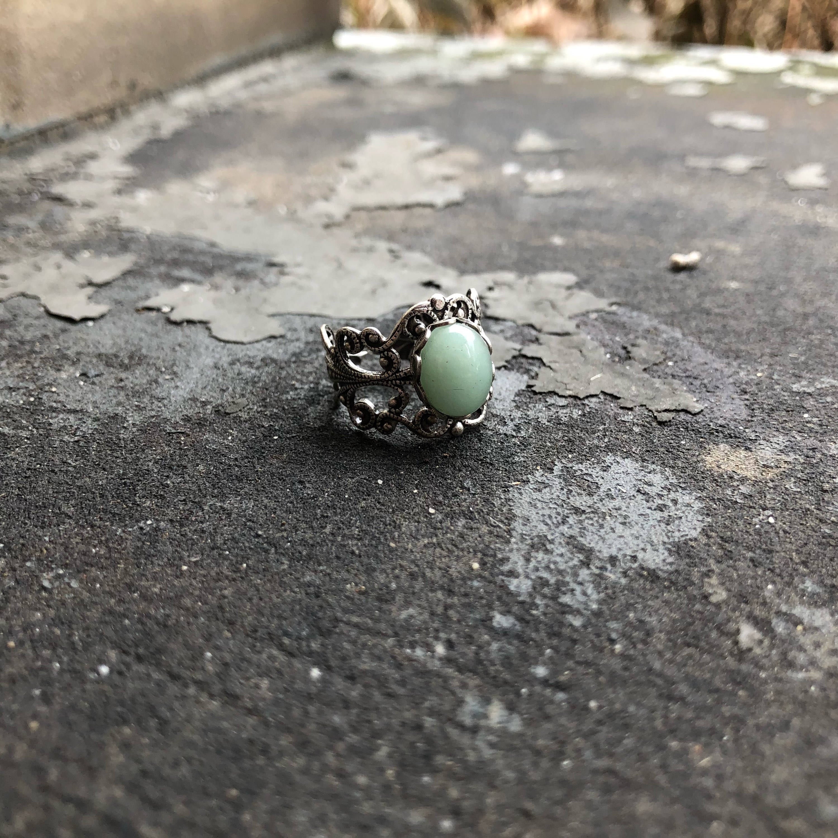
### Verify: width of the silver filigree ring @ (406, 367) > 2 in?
no

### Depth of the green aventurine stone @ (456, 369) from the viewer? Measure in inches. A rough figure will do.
Roughly 5 in.

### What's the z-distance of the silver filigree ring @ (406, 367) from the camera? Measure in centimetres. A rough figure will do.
15 cm.

